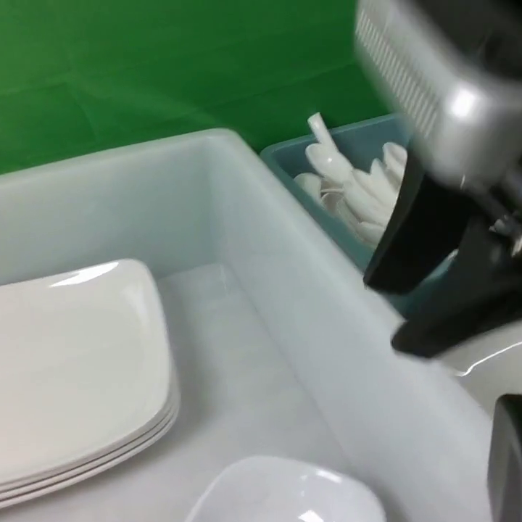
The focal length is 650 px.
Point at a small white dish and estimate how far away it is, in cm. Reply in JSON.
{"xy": [270, 488], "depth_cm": 44.9}
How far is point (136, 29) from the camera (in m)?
0.66
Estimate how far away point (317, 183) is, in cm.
75.1
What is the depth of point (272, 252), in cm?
58.9
